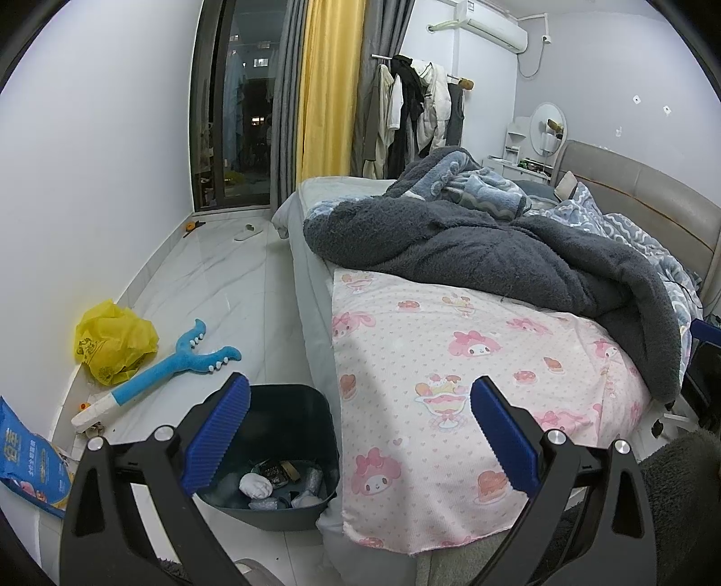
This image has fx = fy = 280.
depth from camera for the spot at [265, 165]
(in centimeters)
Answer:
Looks like 211.6 centimeters.
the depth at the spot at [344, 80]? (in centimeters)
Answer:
Roughly 156.8 centimeters.
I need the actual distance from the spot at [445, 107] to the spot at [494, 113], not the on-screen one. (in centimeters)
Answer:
Straight line: 79.3 centimeters.
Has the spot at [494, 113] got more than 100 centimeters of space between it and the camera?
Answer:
Yes
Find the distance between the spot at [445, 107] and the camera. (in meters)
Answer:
I'd say 1.691 meters.
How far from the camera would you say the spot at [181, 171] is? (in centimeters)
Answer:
Close to 163.5 centimeters.
